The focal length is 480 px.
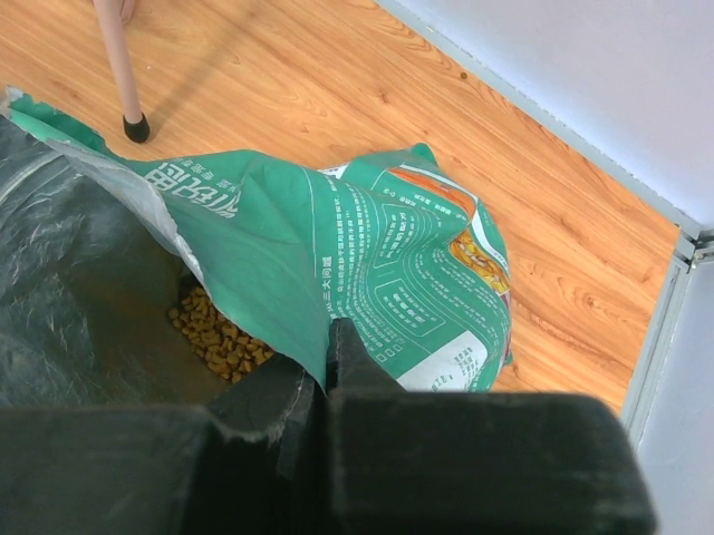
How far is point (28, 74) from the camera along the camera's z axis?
391 mm

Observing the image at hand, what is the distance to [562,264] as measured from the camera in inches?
20.97

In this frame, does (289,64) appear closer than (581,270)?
Yes

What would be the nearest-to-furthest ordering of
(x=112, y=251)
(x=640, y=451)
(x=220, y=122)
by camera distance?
(x=112, y=251), (x=220, y=122), (x=640, y=451)

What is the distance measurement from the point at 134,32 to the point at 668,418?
0.713 m

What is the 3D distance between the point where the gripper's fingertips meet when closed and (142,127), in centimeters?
32.9

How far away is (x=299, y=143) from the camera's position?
45.6cm

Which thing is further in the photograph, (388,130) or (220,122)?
(388,130)

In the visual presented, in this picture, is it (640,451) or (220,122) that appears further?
(640,451)

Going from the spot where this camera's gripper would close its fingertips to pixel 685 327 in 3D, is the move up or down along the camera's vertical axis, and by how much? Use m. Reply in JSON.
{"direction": "down", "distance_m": 0.059}

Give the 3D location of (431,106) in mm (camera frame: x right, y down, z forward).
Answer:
(79, -171, 508)

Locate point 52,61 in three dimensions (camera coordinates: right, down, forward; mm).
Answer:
(-259, -175, 398)

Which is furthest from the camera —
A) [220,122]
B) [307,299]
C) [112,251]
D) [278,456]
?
[220,122]

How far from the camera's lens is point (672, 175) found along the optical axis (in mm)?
575

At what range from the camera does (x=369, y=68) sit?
0.492 meters

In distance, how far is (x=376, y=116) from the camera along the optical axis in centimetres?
48.6

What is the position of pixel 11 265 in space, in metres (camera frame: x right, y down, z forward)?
(-0.108, -0.001, 0.146)

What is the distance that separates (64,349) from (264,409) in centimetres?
11.4

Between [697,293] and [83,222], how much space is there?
2.334 feet

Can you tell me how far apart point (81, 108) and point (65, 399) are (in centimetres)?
33.7

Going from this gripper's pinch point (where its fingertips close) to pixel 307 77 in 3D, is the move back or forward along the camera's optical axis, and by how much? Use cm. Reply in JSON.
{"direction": "forward", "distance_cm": 31.9}

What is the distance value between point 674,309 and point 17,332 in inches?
27.29

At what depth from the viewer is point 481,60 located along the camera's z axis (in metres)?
0.537

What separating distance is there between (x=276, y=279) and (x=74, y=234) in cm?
8.8

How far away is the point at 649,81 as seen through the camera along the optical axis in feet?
1.573

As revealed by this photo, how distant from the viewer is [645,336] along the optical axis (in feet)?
1.823

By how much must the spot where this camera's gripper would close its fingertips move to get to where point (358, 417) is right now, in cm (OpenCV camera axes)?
(0.9, -0.7, -11.6)
